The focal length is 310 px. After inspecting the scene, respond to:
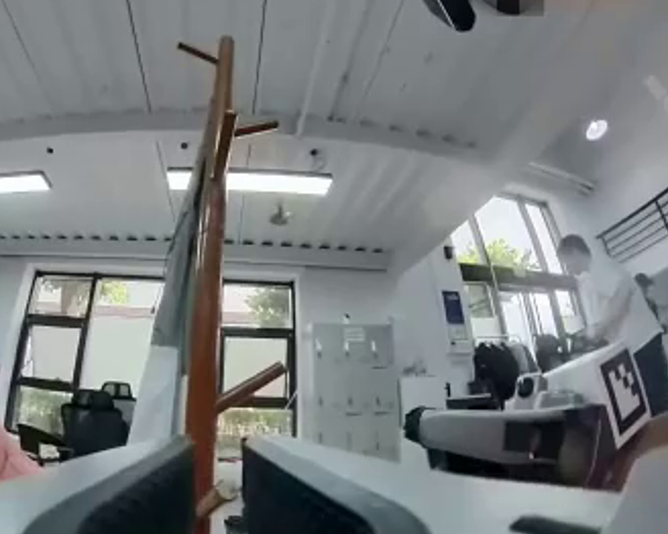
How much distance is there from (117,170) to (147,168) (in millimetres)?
286

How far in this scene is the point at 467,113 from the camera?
243.5cm

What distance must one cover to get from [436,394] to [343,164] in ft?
8.823

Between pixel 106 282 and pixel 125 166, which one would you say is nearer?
pixel 125 166

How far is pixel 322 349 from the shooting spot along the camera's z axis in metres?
3.276

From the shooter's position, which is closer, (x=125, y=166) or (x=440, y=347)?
(x=125, y=166)

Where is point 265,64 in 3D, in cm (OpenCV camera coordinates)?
(-34.8, -129.2, 176.5)

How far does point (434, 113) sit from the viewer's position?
2.402 m

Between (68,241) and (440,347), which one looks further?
(440,347)

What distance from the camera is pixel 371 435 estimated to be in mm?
3108

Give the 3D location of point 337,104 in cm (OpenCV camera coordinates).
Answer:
(7.3, -117.3, 219.8)

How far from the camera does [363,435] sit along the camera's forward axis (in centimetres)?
308.0

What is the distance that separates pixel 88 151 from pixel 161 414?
265.3 centimetres

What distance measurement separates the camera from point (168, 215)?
2.932 m

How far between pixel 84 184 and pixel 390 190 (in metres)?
3.003

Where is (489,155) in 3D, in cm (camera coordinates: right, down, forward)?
(145.3, -99.6, 283.6)

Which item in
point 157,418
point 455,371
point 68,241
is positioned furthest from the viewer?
point 455,371

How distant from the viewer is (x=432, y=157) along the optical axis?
8.422 feet

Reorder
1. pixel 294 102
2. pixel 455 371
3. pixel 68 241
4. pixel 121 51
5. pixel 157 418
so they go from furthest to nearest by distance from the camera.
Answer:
1. pixel 455 371
2. pixel 68 241
3. pixel 294 102
4. pixel 121 51
5. pixel 157 418

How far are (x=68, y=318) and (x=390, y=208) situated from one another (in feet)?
13.394

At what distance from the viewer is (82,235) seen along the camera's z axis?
2.872 metres

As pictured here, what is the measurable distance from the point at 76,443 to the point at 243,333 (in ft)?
7.545

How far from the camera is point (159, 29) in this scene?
4.423ft
